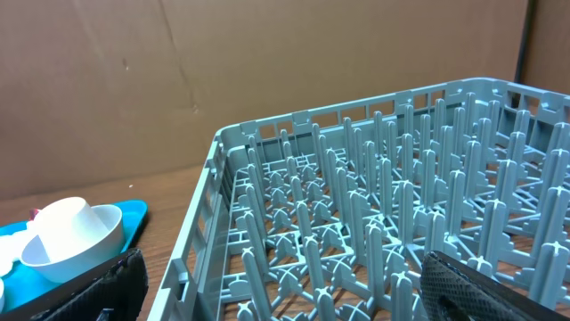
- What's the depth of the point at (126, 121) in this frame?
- 58.5 cm
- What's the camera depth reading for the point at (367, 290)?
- 27.1 cm
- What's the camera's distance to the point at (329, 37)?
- 54.4 cm
